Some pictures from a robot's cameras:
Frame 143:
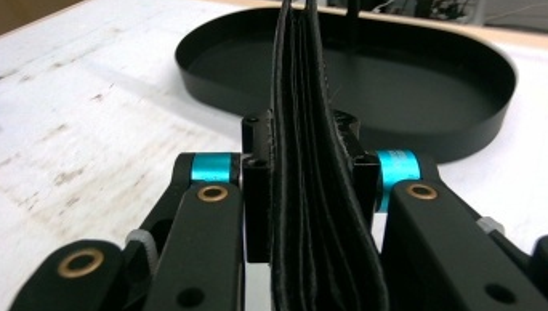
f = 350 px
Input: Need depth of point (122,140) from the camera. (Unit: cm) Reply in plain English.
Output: Around 29.1 cm.
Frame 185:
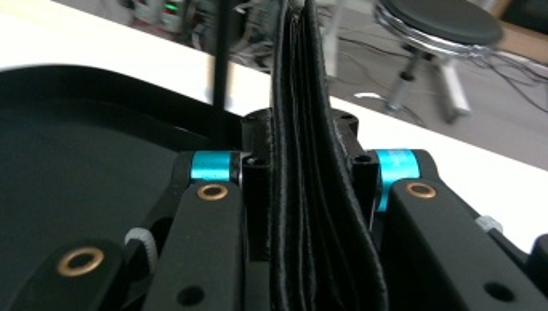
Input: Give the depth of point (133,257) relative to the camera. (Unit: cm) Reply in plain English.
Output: Its depth is about 6.5 cm.
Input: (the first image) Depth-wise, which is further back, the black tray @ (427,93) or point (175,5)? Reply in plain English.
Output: Point (175,5) is farther.
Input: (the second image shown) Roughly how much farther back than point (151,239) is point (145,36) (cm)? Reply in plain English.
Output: 28.0 cm behind.
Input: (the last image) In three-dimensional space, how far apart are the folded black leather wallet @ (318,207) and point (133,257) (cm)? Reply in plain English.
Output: About 4.1 cm.
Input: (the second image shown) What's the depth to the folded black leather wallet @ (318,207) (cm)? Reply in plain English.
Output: It's 8.1 cm away.
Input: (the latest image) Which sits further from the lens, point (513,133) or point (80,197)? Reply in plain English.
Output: Point (513,133), by depth.
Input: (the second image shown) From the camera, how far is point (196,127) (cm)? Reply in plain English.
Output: Close to 23.3 cm.
